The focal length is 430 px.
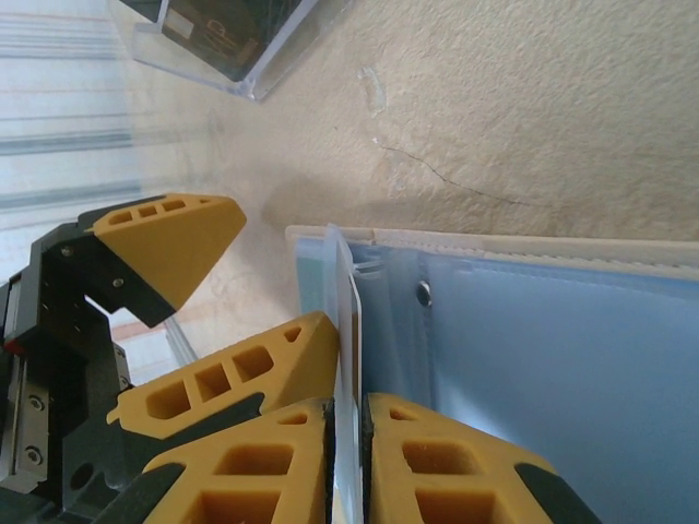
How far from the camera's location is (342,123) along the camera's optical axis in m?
0.131

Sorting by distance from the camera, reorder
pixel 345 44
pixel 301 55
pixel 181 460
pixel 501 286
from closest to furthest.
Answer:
pixel 181 460 → pixel 501 286 → pixel 345 44 → pixel 301 55

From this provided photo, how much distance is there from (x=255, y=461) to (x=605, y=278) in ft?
0.218

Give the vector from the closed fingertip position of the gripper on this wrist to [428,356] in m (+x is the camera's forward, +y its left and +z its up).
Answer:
(0.023, -0.022, 0.007)

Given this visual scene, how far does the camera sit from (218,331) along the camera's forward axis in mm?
354

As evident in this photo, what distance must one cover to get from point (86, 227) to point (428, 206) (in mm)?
159

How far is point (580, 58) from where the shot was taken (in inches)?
2.68

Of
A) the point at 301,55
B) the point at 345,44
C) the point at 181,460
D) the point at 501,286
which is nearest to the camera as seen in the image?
the point at 181,460

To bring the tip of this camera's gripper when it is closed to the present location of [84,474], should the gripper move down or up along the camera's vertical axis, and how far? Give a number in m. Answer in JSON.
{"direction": "down", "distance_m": 0.017}

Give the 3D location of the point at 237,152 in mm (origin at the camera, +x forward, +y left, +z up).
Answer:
(218, 56, 54)

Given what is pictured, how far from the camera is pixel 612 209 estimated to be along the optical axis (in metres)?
0.069

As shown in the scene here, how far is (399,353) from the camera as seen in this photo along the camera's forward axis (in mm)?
125

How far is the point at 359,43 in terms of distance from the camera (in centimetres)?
11.5

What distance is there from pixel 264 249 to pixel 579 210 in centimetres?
16.2

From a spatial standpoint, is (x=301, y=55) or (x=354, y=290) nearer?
(x=354, y=290)

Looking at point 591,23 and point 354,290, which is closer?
point 591,23

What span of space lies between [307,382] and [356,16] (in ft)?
0.329

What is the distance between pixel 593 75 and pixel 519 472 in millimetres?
61

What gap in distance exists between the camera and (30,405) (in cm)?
13.0

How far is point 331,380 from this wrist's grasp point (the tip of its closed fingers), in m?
0.037

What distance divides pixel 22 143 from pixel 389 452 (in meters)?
0.683

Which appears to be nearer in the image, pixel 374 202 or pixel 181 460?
pixel 181 460

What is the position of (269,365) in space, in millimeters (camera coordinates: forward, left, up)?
(124, 22, -31)

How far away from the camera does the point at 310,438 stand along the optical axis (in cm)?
7.1

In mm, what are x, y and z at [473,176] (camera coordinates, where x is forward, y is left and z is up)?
(92, -27, 18)

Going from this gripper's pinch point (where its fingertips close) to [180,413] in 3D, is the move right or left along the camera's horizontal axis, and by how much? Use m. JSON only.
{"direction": "left", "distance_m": 0.046}

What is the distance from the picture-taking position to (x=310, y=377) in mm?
122
